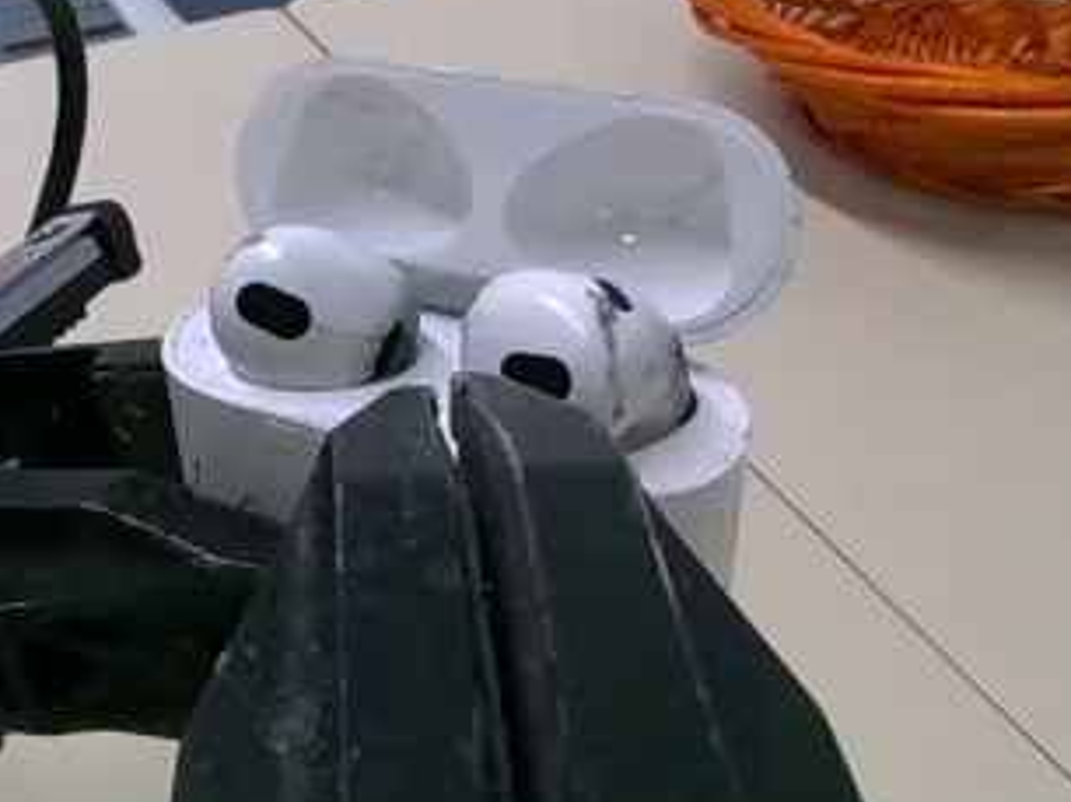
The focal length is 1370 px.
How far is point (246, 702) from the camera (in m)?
0.066
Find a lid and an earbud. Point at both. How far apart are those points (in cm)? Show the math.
Lid: at (453, 173), depth ≈ 14.0 cm
Earbud: at (313, 313), depth ≈ 12.8 cm
Difference across the image ≈ 2.0 cm
Depth difference = 14.0 − 12.8 = 1.2 cm
Total distance = √(difference across the image² + depth difference²) = √(2.0² + 1.2²) = 2.3 cm
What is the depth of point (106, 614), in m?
0.127
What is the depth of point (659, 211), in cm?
13.6
